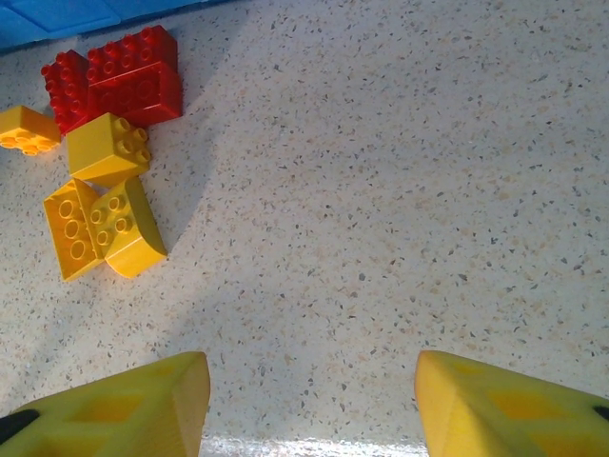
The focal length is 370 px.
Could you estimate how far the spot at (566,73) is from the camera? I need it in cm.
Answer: Roughly 18.2 cm from the viewpoint.
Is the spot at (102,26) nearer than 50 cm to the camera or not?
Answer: yes
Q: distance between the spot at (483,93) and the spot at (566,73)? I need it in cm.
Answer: I'd say 3.8 cm.
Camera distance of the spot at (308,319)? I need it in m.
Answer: Roughly 0.205 m from the viewpoint.
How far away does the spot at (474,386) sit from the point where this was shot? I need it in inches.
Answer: 2.8 in.
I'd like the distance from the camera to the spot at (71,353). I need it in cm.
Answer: I'd say 25.6 cm.
